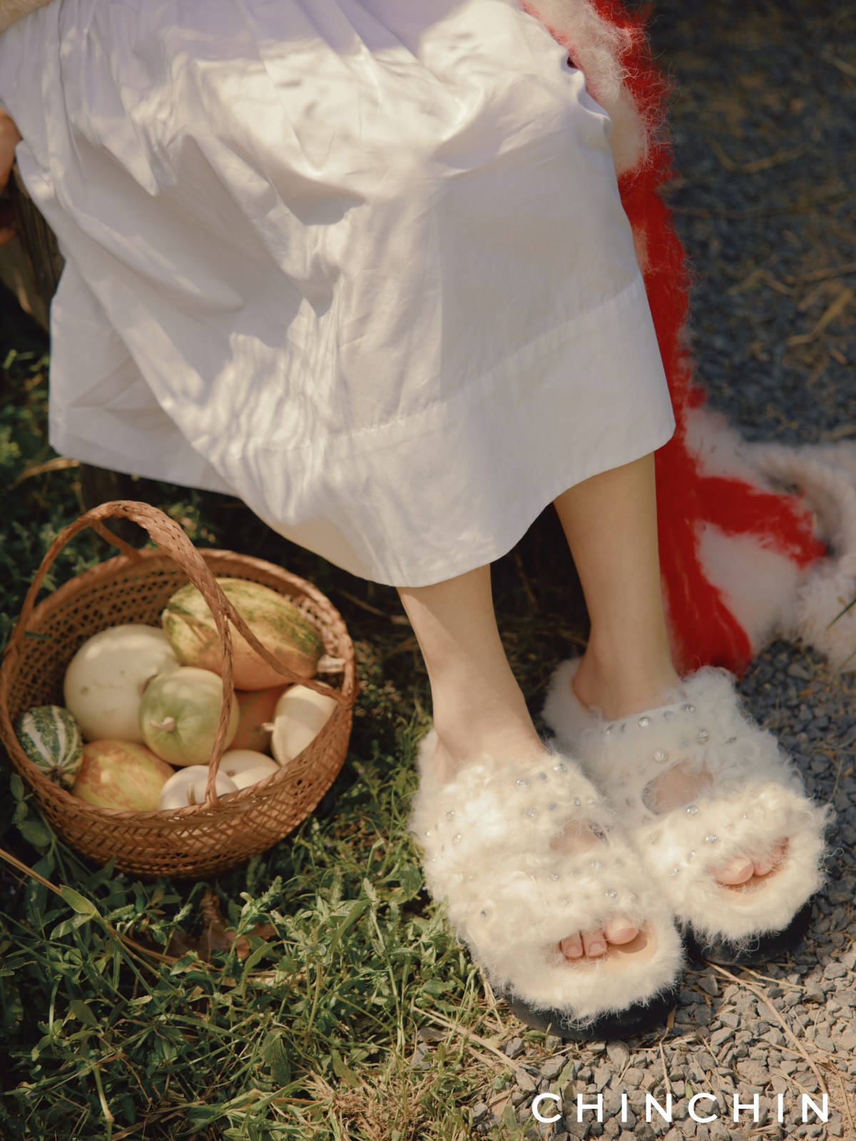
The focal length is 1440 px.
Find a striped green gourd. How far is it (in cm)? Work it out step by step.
Position in the image: (51, 742)
Edges: (33, 708), (73, 783)
Apparent span = √((73 - 33)² + (783 - 708)²) = 85 px
Real span ≈ 5.5 cm
Depth = focal length · real span / apparent span = 1440 · 5.5 / 85 = 93.2 cm
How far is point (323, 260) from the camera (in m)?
0.817
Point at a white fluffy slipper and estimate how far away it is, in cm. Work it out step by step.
Position in the image: (545, 893)
Edges: (426, 737), (648, 1027)
Apparent span = √((648 - 426)² + (1027 - 737)²) = 365 px
Real span ≈ 21.8 cm
Depth = focal length · real span / apparent span = 1440 · 21.8 / 365 = 86.0 cm
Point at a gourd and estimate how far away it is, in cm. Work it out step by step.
Position in the image: (262, 622)
Edges: (161, 615), (339, 658)
Apparent span = √((339 - 161)² + (658 - 615)²) = 183 px
Real span ≈ 12.7 cm
Depth = focal length · real span / apparent span = 1440 · 12.7 / 183 = 99.9 cm
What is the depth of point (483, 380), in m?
0.818
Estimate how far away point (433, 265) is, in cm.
79.6
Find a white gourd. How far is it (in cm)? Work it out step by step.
Position in the image: (114, 680)
Edges: (83, 738), (148, 626)
Apparent span = √((148 - 83)² + (738 - 626)²) = 129 px
Real span ≈ 8.9 cm
Depth = focal length · real span / apparent span = 1440 · 8.9 / 129 = 99.3 cm
